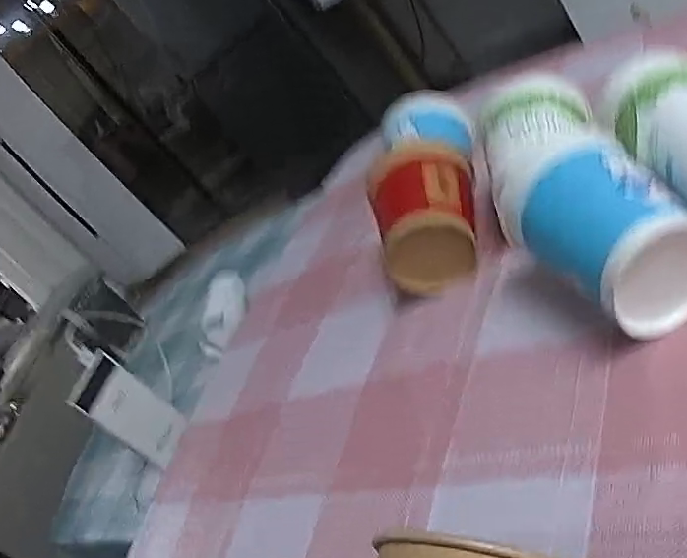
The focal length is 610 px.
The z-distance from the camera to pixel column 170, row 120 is 93.4 in.
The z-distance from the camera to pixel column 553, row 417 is 9.2 in.
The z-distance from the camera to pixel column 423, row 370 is 12.5 in.
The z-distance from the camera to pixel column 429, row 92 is 81.7 in.
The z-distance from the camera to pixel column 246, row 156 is 93.2 in.
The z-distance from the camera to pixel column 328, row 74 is 73.4 in.
